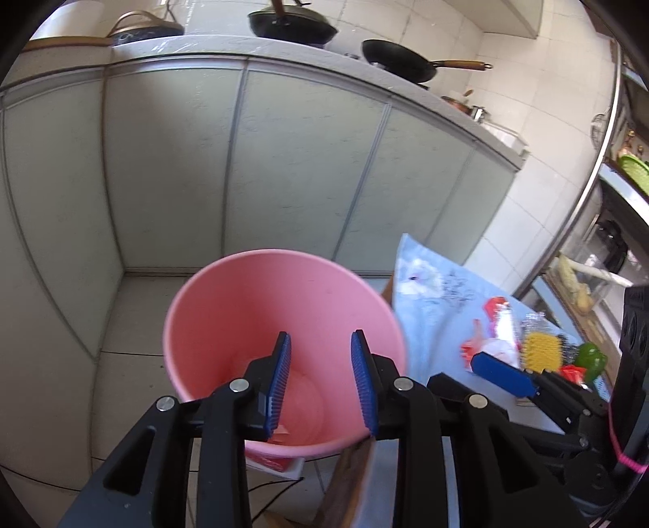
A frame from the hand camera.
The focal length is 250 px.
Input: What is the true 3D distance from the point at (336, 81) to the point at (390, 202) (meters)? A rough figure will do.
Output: My estimate is 0.45 m.
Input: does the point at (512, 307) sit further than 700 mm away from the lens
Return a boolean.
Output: False
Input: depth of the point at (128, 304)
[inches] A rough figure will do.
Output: Depth: 25 in.
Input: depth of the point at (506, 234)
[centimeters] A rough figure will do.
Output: 95 cm.
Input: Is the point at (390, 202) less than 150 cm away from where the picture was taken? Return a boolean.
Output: True
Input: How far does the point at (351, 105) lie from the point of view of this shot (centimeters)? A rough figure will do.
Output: It's roughly 55 cm from the lens.
